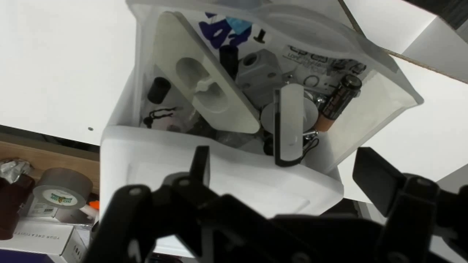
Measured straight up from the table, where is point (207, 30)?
0.118 m
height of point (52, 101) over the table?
0.000 m
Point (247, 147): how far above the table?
0.143 m
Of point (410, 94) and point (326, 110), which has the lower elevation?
point (326, 110)
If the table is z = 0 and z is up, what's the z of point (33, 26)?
0.000 m
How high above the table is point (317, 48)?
0.153 m
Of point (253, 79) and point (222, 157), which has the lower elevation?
point (253, 79)
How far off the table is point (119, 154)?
0.169 m
